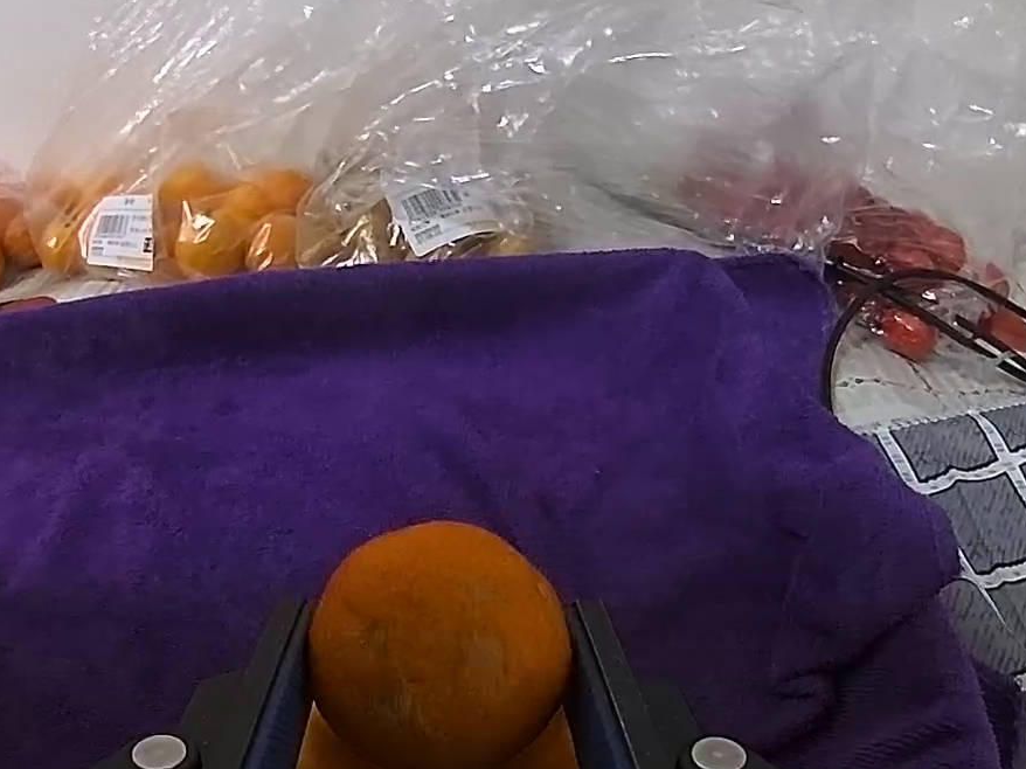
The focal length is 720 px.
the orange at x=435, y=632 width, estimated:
1.6 inches
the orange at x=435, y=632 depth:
3.9 inches
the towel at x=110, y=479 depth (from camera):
8.4 inches
